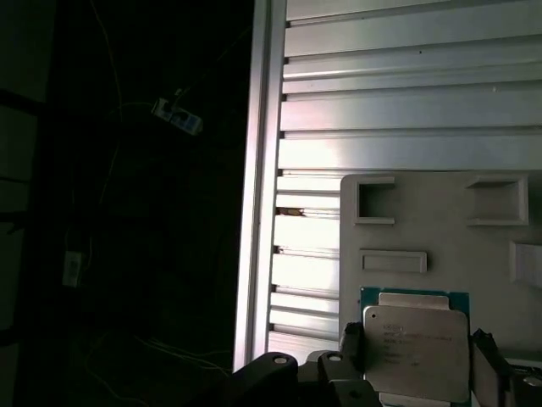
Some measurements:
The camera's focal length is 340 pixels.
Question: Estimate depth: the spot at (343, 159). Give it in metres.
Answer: 0.266 metres

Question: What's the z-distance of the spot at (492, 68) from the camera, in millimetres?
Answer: 236 millimetres

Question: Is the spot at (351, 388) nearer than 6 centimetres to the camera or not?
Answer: no

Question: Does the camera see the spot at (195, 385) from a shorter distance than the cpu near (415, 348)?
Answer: no

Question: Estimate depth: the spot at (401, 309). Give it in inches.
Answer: 6.2 inches

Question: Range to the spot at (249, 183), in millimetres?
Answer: 308 millimetres

